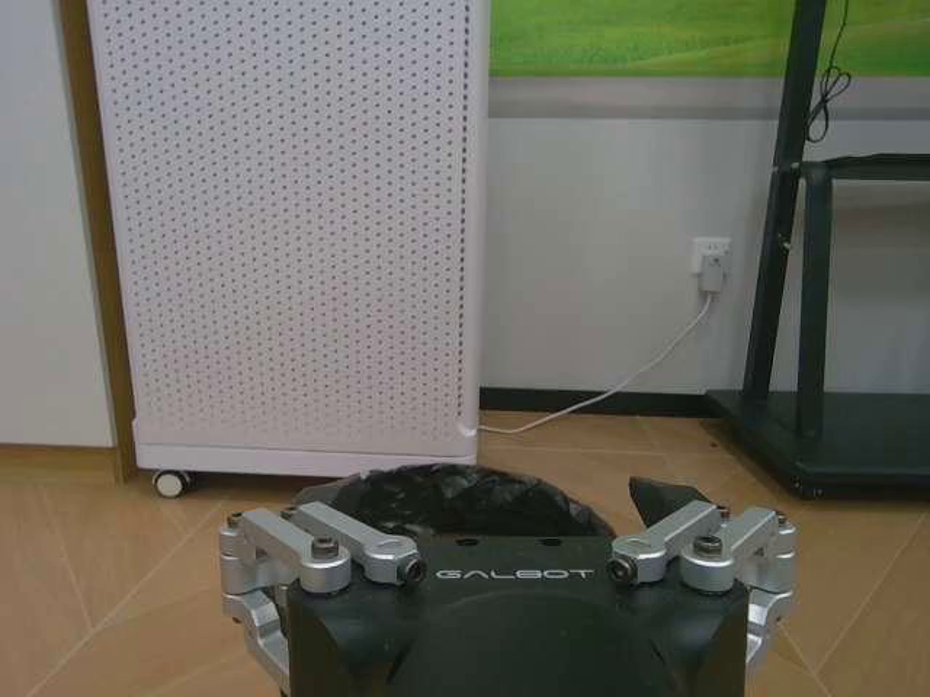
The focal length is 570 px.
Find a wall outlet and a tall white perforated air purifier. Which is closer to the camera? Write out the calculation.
Wall outlet: pixel (705, 246), depth ≈ 131.0 cm
Tall white perforated air purifier: pixel (295, 141), depth ≈ 80.6 cm
Depths: 80.6 < 131.0
Answer: tall white perforated air purifier
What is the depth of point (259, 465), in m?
0.923
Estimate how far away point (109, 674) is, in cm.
58.8
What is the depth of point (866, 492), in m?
1.026
